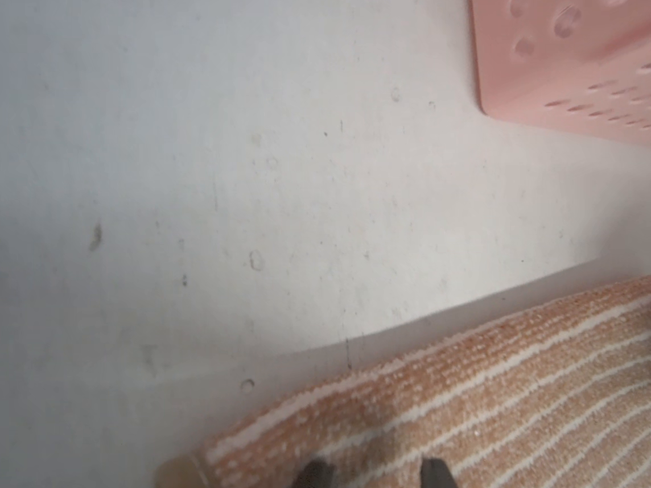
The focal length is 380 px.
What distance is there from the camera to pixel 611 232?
0.197 meters

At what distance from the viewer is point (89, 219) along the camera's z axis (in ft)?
0.283

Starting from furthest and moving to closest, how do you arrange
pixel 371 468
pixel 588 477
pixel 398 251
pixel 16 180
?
pixel 588 477, pixel 398 251, pixel 371 468, pixel 16 180

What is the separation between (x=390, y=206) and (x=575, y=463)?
0.419ft

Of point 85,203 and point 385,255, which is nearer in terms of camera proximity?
point 85,203

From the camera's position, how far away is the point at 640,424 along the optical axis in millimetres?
177

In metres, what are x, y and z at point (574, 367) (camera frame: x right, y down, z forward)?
(0.105, 0.049, 0.158)

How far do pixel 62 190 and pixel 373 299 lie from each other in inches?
3.39

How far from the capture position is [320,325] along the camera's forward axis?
0.368ft

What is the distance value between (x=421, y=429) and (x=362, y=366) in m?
0.026

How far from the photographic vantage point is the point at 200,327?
96 millimetres

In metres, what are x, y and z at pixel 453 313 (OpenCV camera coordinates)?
(0.047, 0.024, 0.138)

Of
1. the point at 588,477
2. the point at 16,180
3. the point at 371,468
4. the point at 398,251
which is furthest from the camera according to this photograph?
the point at 588,477

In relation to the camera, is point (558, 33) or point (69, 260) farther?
point (558, 33)

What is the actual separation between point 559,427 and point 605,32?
0.441ft

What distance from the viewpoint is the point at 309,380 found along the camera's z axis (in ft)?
0.359

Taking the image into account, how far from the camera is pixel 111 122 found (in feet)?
0.294

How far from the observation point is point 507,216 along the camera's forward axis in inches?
6.18

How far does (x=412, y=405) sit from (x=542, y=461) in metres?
0.071

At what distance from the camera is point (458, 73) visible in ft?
0.485

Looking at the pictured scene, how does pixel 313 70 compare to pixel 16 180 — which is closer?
pixel 16 180

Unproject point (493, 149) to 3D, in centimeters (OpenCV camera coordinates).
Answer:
(6.9, -3.6, 15.5)

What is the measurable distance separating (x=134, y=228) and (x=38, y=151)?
0.023 metres
